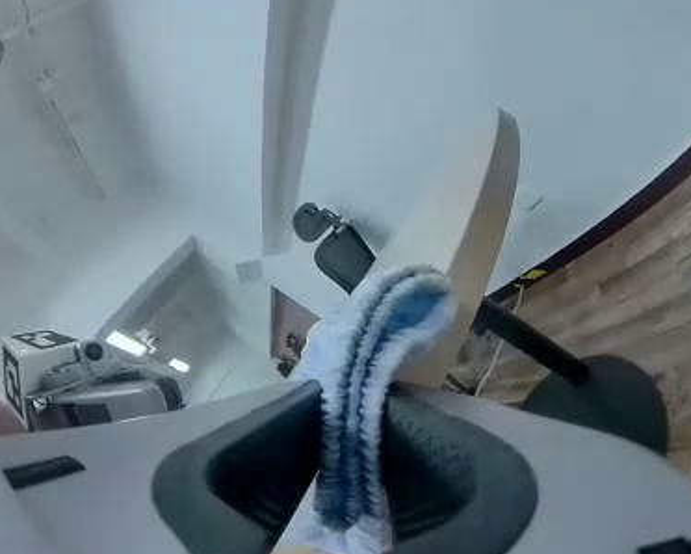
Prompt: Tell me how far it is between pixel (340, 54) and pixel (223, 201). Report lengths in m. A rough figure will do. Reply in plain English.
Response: Pixel (223, 201) lies at a distance from pixel (340, 54) of about 1.4 m.

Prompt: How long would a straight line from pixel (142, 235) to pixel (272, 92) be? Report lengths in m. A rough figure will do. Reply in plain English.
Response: The direct distance between pixel (142, 235) and pixel (272, 92) works out to 1.9 m.

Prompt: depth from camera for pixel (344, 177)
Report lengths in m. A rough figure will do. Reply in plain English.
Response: From the viewpoint of this photo, pixel (344, 177) is 1.3 m away.

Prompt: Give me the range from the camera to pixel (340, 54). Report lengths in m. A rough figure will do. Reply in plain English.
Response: Pixel (340, 54) sits 0.8 m from the camera.

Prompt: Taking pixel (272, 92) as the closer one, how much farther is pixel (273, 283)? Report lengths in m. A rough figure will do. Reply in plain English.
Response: Behind pixel (272, 92), at a greater camera distance, sits pixel (273, 283), by 1.5 m.

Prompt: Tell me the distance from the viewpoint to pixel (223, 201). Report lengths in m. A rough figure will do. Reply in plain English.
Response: Relative to the camera, pixel (223, 201) sits at a depth of 1.9 m.

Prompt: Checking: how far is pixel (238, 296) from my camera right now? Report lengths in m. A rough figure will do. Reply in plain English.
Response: Seen from the camera, pixel (238, 296) lies at a depth of 3.9 m.

